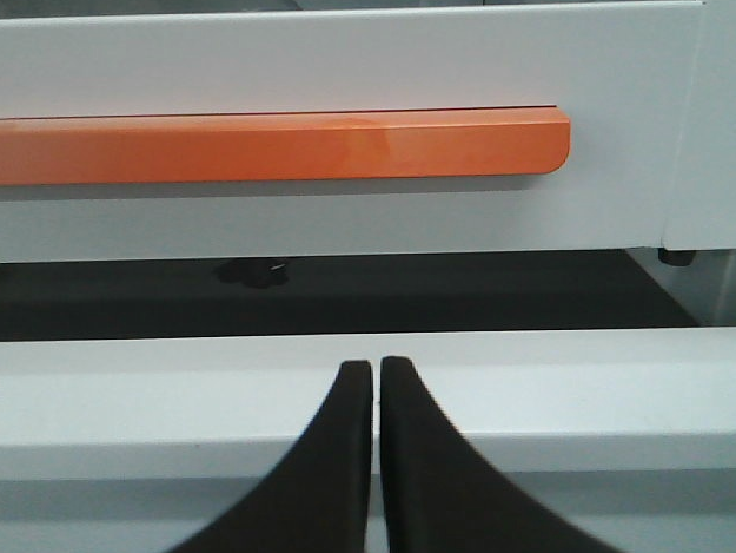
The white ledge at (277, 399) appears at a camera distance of 24 cm.
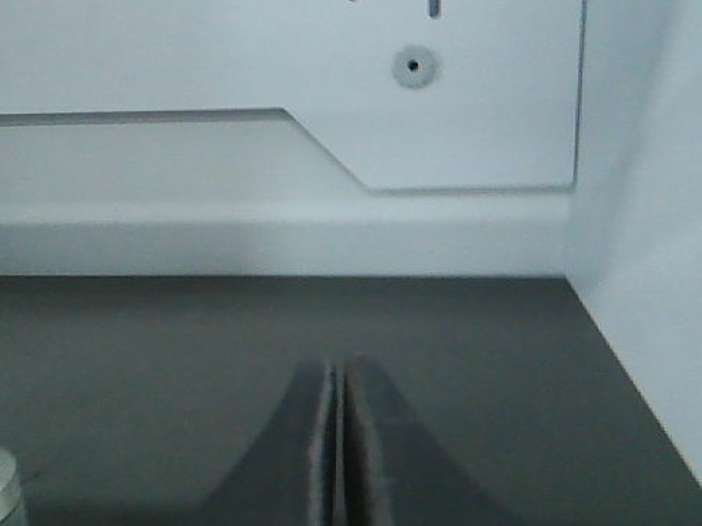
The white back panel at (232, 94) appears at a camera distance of 92 cm.
